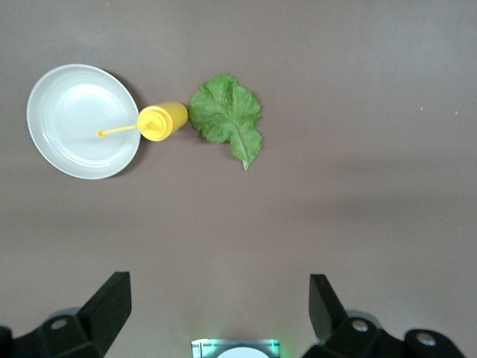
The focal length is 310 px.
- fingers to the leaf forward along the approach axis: 38.5 centimeters
